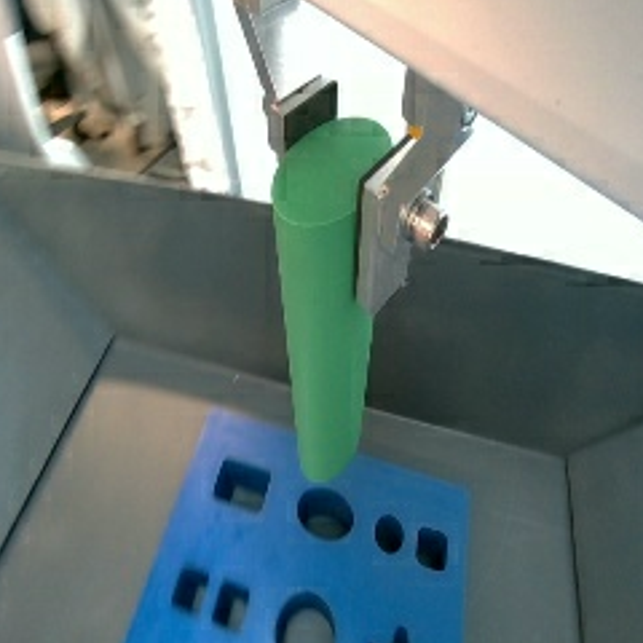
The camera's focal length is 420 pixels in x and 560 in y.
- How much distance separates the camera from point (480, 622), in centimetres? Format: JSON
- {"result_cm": 33.6}
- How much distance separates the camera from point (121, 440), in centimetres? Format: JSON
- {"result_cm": 41.9}
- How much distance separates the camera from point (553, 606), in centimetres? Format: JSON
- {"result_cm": 34.0}
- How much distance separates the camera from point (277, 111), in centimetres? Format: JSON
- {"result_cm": 12.7}
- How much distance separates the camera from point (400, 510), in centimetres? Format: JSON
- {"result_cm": 33.1}
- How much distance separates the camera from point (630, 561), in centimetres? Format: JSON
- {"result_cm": 32.3}
